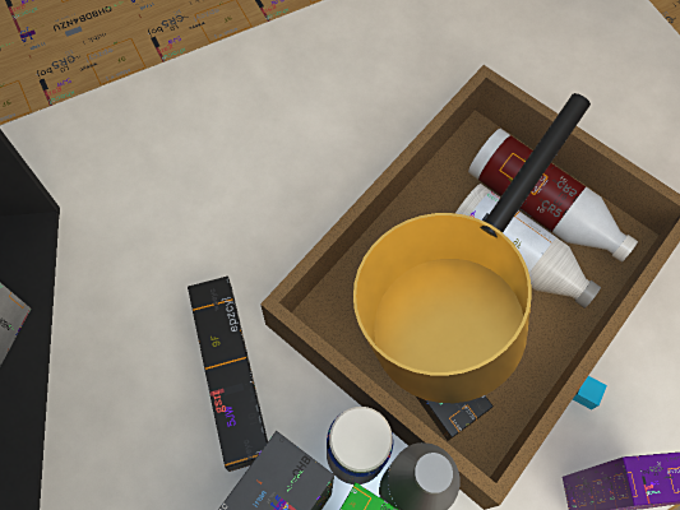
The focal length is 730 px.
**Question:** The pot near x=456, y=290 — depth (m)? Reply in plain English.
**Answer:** Maybe 0.794 m.

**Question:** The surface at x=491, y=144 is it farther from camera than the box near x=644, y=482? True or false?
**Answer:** True

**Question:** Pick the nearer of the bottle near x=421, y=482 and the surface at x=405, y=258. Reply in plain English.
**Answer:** Closer: the bottle near x=421, y=482

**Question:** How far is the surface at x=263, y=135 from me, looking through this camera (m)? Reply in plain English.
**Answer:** The depth is 0.915 m.

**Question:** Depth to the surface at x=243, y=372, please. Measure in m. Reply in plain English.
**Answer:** I'd say 0.765 m.

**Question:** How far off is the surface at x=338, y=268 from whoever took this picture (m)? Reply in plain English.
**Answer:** Looks like 0.847 m.

